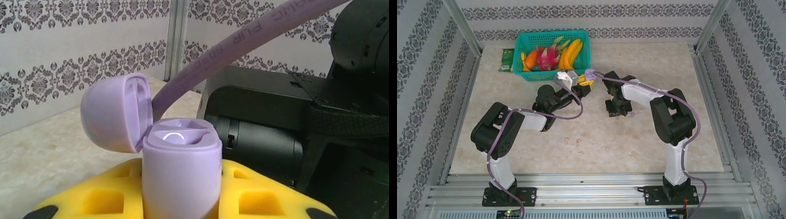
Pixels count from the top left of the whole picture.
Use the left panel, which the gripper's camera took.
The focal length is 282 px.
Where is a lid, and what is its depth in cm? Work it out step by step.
Pixel: (116, 112)
Edges: (112, 77), (120, 152)
Apparent size = √((120 - 112)² + (152 - 77)²) = 75 px
Physical size ≈ 2.2 cm
Distance from the camera = focal length · physical size / apparent size = 282 · 2.2 / 75 = 8.3 cm
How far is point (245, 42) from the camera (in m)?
0.086
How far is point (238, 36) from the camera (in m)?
0.087
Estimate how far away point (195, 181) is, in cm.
6.7
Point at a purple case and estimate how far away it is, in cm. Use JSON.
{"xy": [182, 173], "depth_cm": 6.7}
